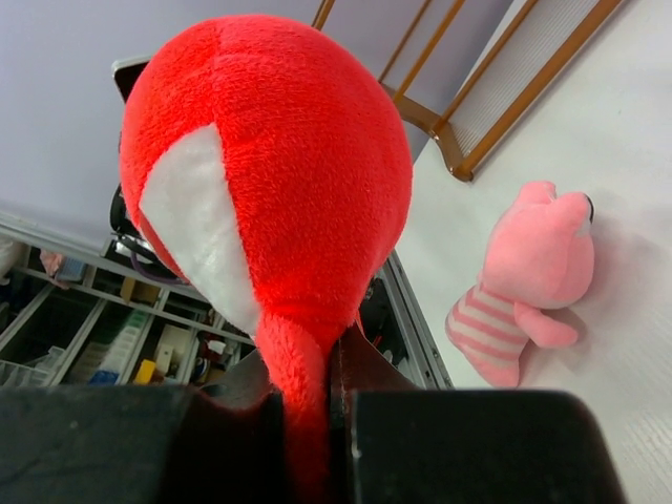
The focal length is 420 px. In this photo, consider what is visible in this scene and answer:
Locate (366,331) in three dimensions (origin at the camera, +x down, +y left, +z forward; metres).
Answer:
(0.125, -0.047, 0.681)

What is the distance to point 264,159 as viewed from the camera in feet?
0.317

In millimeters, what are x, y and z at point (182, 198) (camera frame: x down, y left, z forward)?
(-14, 38, 101)

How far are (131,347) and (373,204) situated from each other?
399.7cm

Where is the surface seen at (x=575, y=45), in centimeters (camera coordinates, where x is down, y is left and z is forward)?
(-24.8, -28.2, 48.6)

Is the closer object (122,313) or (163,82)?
(163,82)

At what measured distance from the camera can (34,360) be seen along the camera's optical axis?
3.360m

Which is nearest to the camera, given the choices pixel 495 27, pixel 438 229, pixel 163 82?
pixel 163 82

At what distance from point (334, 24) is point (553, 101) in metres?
0.404

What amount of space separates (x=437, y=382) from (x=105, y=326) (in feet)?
12.862

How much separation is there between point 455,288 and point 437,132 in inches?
11.67

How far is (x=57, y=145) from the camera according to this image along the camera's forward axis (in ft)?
2.546

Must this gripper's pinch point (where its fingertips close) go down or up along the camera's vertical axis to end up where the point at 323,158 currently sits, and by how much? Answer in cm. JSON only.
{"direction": "up", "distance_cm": 4.3}

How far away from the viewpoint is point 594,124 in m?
0.441

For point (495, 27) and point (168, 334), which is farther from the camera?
point (168, 334)

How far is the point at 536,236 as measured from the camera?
1.159ft

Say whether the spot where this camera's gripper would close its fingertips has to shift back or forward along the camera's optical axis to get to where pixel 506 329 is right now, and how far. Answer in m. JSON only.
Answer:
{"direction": "forward", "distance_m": 0.237}

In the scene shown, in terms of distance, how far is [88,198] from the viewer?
0.842 m

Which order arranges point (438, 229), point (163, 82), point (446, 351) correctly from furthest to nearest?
1. point (438, 229)
2. point (446, 351)
3. point (163, 82)

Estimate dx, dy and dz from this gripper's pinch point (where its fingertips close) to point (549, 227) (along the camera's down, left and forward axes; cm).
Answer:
(-4.3, -18.3, 19.8)

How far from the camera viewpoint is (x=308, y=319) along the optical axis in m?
0.097

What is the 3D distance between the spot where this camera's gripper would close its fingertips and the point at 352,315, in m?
0.043

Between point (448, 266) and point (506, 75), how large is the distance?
298mm

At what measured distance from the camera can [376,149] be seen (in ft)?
0.354

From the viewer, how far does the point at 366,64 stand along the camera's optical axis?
2.494 ft

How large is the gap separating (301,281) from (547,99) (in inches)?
21.66

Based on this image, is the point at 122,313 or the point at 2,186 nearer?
the point at 2,186
